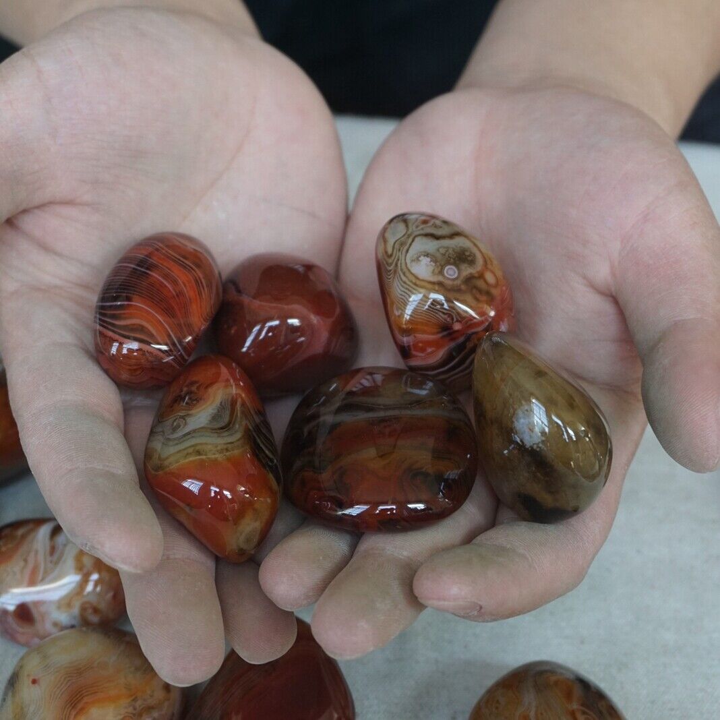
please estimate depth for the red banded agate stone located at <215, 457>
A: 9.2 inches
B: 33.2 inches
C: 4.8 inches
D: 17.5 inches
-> A: 9.2 inches
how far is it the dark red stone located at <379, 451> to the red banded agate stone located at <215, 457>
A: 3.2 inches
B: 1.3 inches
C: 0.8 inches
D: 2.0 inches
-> B: 1.3 inches
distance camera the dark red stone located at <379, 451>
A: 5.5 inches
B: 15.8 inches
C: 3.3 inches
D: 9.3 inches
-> D: 9.3 inches
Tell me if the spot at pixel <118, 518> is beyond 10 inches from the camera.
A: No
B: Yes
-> A: No
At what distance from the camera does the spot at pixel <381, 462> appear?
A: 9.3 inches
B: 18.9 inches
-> A: 9.3 inches
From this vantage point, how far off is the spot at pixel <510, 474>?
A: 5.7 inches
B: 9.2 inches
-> B: 9.2 inches
